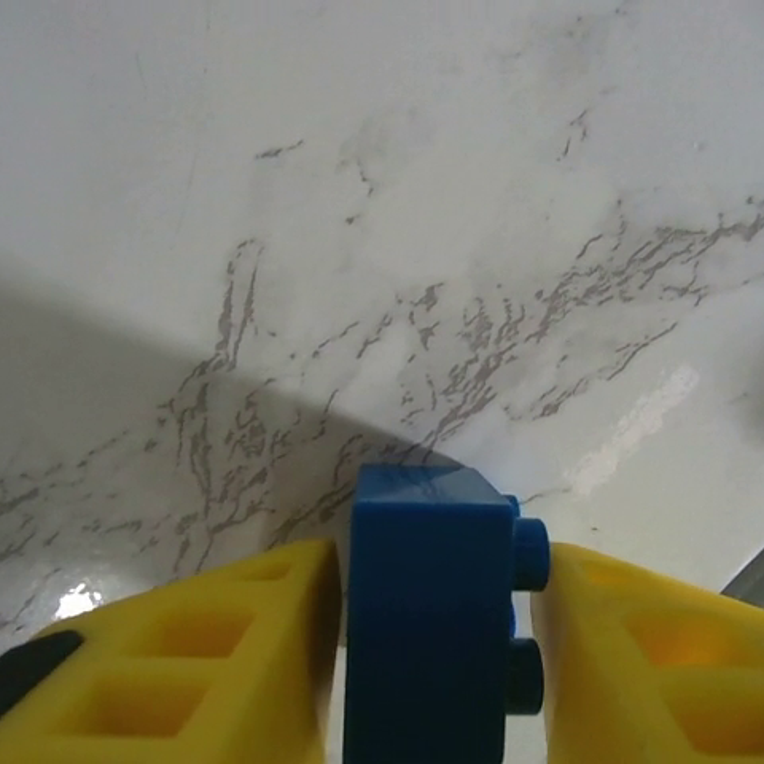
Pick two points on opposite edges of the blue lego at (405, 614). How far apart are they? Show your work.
Real span ≈ 2.0 cm
Edge pixels: (347, 613), (514, 618)
Span in pixels = √((514 − 347)² + (618 − 613)²) = 167 px
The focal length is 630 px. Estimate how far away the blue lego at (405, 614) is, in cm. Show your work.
Depth = focal length × real span / span in pixels = 630 × 2.0 / 167 = 7.5 cm
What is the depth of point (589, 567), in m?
0.08
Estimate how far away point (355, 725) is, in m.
0.07
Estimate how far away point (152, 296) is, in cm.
9.8
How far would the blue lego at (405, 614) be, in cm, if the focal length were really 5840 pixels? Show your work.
Depth = focal length × real span / span in pixels = 5840 × 2.0 / 167 = 69.9 cm
